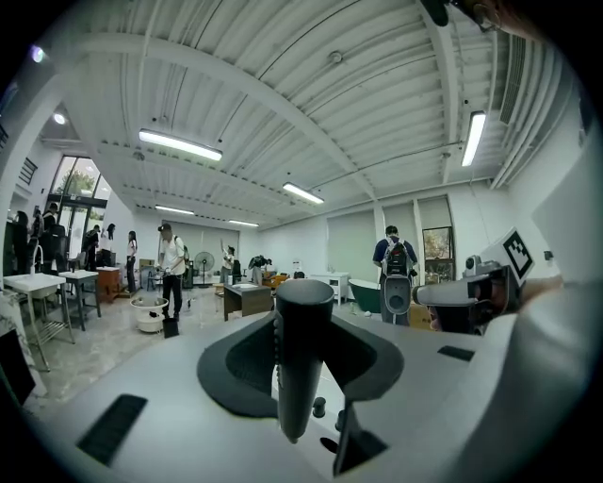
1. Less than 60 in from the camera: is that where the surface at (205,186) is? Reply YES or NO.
NO
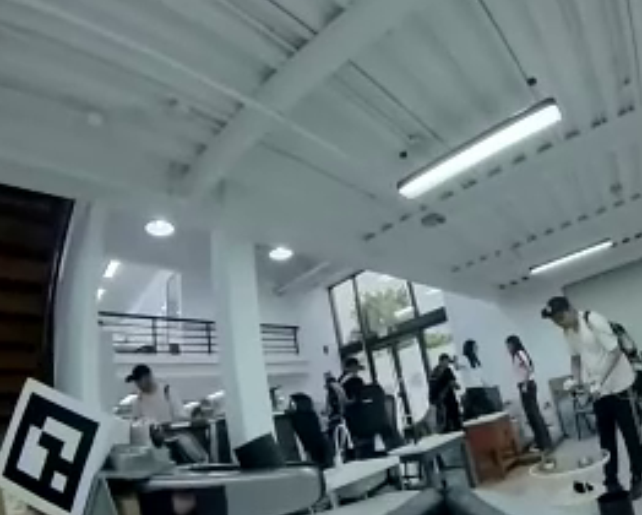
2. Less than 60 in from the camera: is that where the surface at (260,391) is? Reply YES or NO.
NO
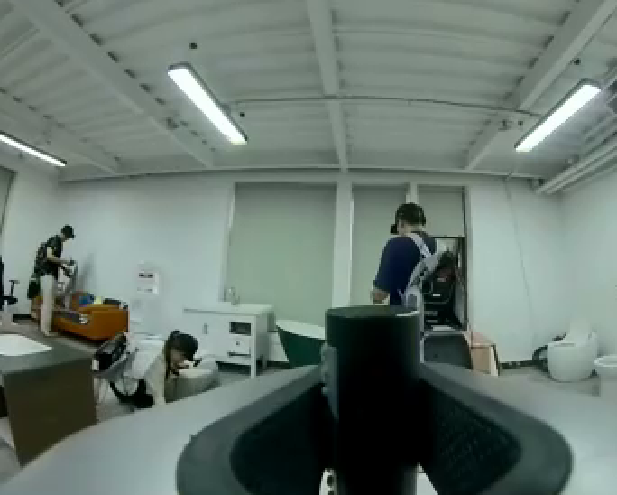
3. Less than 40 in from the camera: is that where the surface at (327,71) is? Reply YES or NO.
NO
